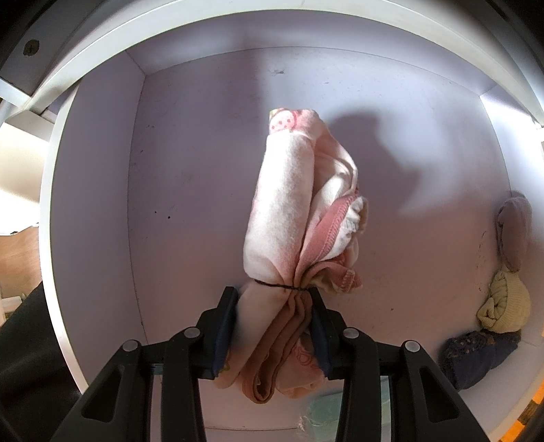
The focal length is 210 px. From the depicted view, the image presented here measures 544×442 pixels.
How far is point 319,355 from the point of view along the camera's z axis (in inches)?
2.84

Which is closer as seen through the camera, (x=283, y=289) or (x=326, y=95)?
(x=283, y=289)

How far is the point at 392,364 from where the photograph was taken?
0.058 metres

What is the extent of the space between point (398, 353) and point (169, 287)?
138 mm

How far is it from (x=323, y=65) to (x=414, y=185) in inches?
4.89

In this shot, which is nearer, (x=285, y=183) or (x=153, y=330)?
(x=285, y=183)

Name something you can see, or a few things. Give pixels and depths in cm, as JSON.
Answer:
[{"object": "white drawer", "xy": [189, 190], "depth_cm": 13.2}]

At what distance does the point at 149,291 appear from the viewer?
126 mm

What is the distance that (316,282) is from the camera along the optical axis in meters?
0.095

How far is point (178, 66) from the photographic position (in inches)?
5.62

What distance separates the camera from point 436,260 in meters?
0.129

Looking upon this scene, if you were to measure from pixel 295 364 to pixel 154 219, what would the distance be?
12.6 cm

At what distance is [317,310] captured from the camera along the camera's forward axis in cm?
8.7

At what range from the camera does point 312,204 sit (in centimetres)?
9.5

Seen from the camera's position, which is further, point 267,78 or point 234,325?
point 267,78

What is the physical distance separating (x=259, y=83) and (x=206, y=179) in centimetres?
8.7

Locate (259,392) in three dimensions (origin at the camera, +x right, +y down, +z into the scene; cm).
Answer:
(-0.6, 8.9, 8.4)

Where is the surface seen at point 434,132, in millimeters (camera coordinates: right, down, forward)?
(147, -84, 138)
